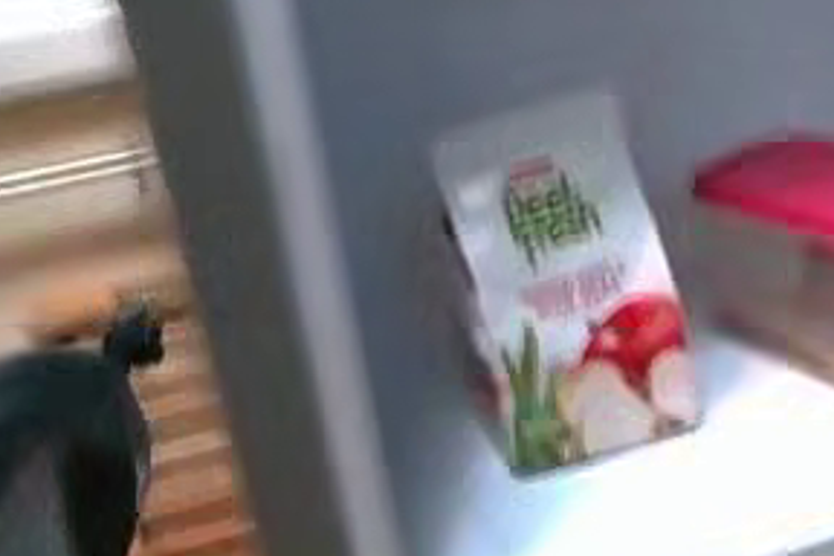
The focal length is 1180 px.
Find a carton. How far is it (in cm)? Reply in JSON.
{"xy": [566, 285], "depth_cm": 40.4}
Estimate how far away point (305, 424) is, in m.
0.30
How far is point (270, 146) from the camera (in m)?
0.27
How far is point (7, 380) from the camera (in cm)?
8.5
